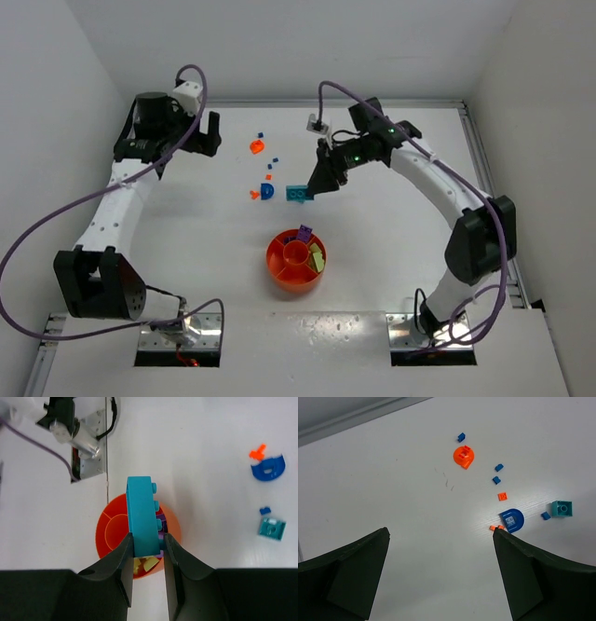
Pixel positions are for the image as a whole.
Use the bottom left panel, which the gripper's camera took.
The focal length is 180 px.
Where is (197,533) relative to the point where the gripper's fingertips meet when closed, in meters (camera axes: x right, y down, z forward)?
(0.091, 0.023, 0.207)

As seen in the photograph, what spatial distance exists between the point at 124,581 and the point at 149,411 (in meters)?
0.47

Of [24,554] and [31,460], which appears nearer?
[24,554]

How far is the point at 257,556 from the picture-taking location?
0.31 meters

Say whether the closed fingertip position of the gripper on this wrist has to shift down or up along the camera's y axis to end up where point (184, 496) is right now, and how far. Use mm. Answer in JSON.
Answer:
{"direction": "up", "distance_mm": 53}

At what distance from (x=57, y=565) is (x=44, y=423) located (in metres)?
0.35

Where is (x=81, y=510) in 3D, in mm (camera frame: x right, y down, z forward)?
(-193, -1, 495)

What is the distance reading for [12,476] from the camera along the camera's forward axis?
26.66 inches

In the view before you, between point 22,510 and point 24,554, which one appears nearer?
point 24,554

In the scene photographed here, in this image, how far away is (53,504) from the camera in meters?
0.55

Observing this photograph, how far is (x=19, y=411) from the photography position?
0.35 m

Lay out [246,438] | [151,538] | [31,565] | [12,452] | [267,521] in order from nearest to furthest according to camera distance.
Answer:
[151,538], [267,521], [246,438], [31,565], [12,452]

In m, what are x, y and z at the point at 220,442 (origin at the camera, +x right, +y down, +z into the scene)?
(0.139, -0.140, 0.369)

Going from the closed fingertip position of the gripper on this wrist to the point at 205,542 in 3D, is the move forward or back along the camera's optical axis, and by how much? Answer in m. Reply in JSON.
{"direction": "forward", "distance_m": 0.198}

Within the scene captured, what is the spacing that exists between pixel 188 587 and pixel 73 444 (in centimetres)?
50.2

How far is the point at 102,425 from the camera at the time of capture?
510 mm

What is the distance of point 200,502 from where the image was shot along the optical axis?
0.36 metres

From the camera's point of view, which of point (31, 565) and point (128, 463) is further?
point (31, 565)

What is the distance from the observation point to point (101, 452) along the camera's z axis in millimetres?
496

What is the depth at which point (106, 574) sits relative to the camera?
73 mm

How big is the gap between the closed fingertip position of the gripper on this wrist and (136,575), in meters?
0.18

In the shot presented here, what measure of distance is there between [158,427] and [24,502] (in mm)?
514

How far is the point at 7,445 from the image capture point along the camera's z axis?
734 mm

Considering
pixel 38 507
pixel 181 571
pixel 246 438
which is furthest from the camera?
pixel 38 507

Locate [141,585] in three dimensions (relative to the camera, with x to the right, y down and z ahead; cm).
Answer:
(-2.4, 15.7, 38.7)

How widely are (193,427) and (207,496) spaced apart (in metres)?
0.16

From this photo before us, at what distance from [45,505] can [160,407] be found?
0.44 metres
